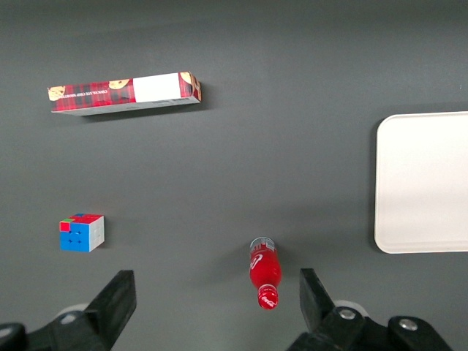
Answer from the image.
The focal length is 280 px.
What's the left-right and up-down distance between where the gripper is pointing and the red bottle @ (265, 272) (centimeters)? 5.8 right, 13.5 down
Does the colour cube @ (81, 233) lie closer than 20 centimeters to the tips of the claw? no
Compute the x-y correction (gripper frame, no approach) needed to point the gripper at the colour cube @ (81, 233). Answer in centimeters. 26.8 left, 10.4 down
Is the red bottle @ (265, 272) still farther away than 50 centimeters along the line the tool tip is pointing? no
